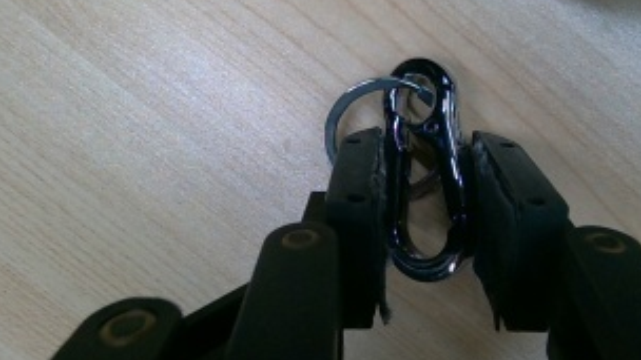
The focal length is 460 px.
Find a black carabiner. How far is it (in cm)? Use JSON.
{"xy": [437, 131], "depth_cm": 9.1}
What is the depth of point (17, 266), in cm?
12.4
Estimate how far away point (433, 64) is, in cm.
10.0
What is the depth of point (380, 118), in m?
0.101
